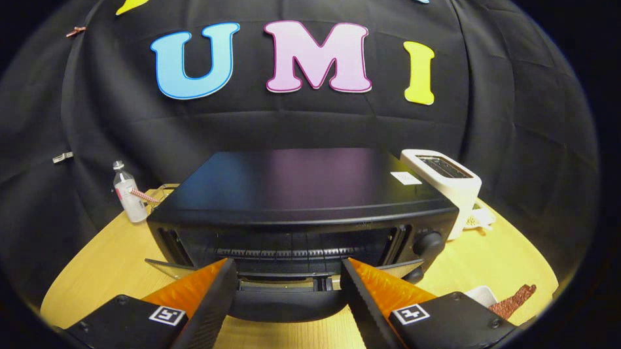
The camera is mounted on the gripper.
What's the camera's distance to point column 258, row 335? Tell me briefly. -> Somewhere near 201 mm.
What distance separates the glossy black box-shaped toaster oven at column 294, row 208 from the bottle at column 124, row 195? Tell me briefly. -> 459 mm
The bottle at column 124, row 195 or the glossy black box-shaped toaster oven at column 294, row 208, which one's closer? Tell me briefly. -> The glossy black box-shaped toaster oven, it seems.
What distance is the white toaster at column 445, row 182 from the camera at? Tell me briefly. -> 319 mm, roughly.
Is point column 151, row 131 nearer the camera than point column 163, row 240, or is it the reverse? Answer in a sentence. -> It's point column 163, row 240.
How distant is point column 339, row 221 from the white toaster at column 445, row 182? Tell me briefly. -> About 256 mm.
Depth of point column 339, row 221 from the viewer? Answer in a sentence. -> Its depth is about 178 mm.
